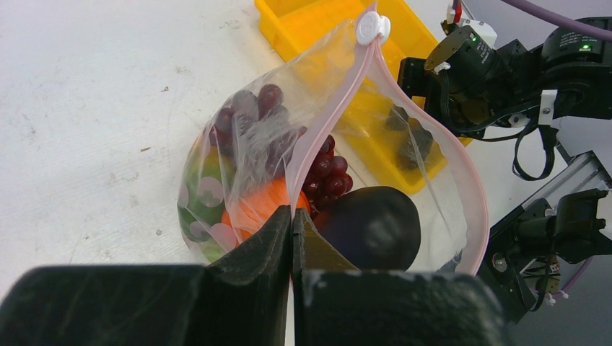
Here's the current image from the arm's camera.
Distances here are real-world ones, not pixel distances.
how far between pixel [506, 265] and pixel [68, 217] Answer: Close to 25.0 in.
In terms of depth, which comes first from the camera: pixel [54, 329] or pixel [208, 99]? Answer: Pixel [54, 329] is nearer.
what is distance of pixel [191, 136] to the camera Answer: About 16.8 in.
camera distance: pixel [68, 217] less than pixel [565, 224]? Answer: Yes.
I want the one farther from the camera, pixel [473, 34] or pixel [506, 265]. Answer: I'd go with pixel [506, 265].
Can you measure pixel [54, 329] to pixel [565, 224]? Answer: Approximately 22.5 in.
